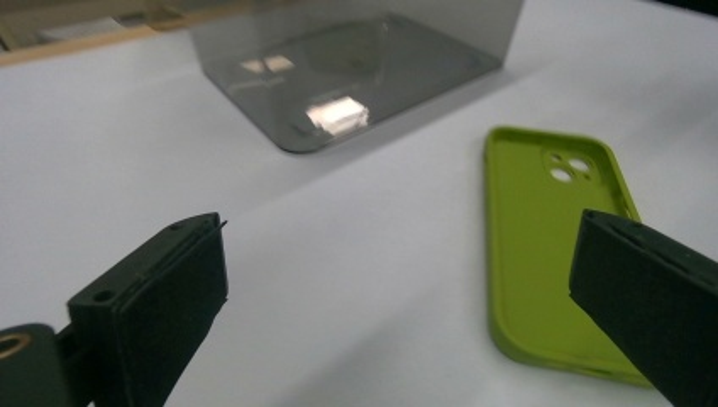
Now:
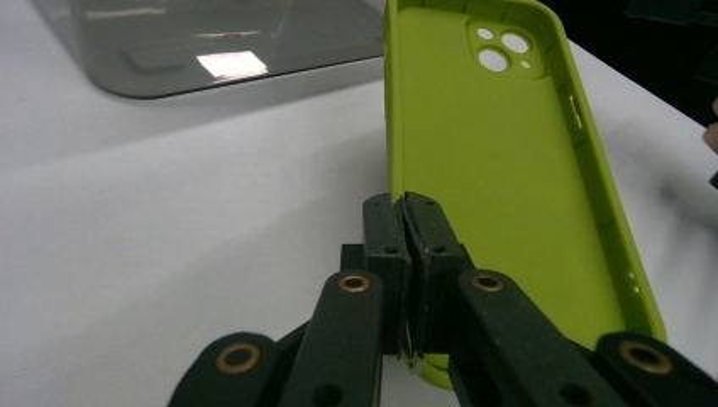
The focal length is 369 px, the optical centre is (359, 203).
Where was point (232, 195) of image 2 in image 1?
[378, 206]
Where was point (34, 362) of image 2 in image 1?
[291, 311]
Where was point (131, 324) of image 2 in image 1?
[335, 290]
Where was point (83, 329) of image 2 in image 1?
[310, 294]
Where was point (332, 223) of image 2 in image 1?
[453, 216]
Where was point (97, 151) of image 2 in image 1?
[290, 190]
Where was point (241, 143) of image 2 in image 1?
[376, 170]
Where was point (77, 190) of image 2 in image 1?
[285, 216]
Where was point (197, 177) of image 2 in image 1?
[352, 197]
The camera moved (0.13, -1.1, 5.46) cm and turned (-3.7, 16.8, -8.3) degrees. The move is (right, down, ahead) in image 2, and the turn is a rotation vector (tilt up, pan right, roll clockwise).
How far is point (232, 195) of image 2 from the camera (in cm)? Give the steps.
Same point in image 1: (378, 206)
Lens distortion: small
Corrected for the turn = (378, 206) rotated by (3.7, -16.8, 8.3) degrees = (269, 177)
Shift in x = 269 − 232 = 37 px
Pixels from centre = 269 − 359 = -90 px
Depth = (focal length × move right − pixels from centre × move ahead) / shift = (369 × 0.13 − (-90) × 5.46) / 37 = (47.97 − (-491.4)) / 37 = 539.37 / 37 = 14.6 cm
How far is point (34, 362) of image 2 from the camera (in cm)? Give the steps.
Same point in image 1: (291, 311)
Lens distortion: small
Corrected for the turn = (291, 311) rotated by (3.7, -16.8, 8.3) degrees = (156, 276)
Shift in x = 156 − 34 = 122 px
Pixels from centre = 156 − 359 = -203 px
Depth = (focal length × move right − pixels from centre × move ahead) / shift = (369 × 0.13 − (-203) × 5.46) / 122 = (47.97 − (-1108.38)) / 122 = 1156.35 / 122 = 9.5 cm
